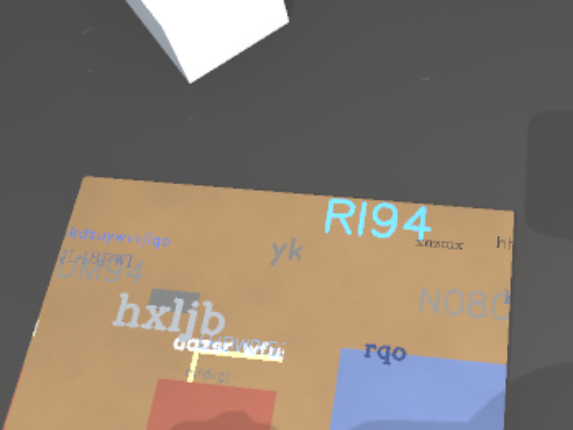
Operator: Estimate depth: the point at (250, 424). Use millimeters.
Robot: Around 276 millimeters
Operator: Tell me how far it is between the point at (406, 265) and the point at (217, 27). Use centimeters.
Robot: Around 12.1 centimeters
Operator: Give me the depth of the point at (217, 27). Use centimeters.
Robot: Around 32.9 centimeters
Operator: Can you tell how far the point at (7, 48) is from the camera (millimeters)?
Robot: Around 371 millimeters
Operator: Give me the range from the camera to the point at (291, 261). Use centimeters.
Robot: Around 29.6 centimeters
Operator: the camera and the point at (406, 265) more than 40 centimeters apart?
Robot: No
